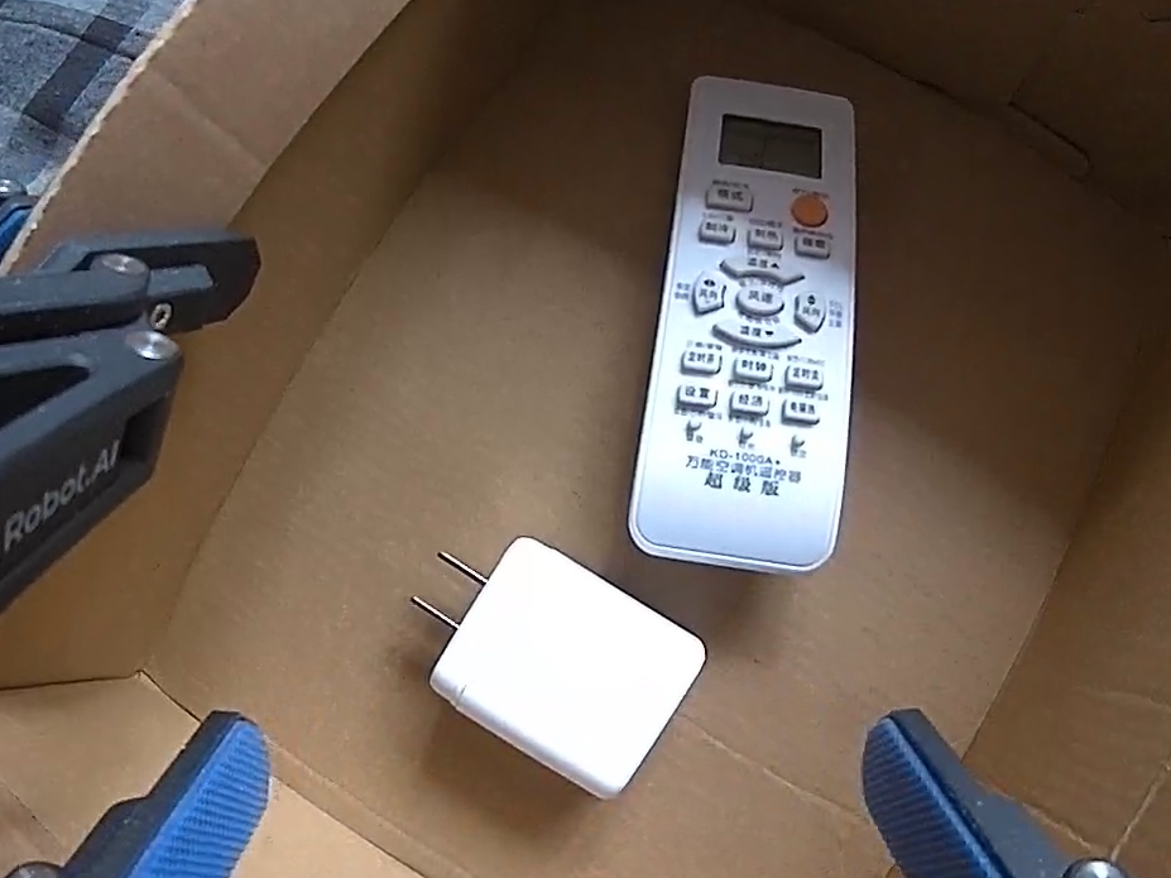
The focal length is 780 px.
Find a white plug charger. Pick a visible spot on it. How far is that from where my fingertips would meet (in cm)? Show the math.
Where the fingertips would meet: at (577, 714), depth ≈ 12.9 cm
White plug charger: at (574, 667), depth ≈ 16.9 cm
Ahead = object depth - fingertip depth = 16.9 - 12.9 = 4.0 cm
Right of the fingertips ≈ 0.0 cm
Down from the fingertips ≈ 0.0 cm
Distance = √(ahead² + right² + down²) = √(4.0² + 0.0² + 0.0²) = 4.0 cm
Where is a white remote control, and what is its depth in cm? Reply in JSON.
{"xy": [750, 332], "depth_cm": 17.6}
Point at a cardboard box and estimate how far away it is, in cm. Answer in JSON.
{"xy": [384, 42], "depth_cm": 15.5}
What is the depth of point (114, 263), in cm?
10.2
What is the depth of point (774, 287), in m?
0.18
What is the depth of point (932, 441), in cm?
19.0
